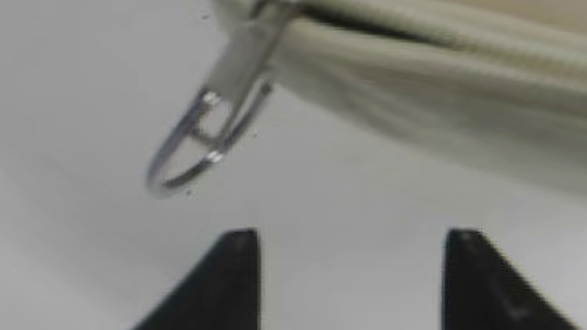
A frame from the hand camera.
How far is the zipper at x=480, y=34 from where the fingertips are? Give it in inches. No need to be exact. 2 inches
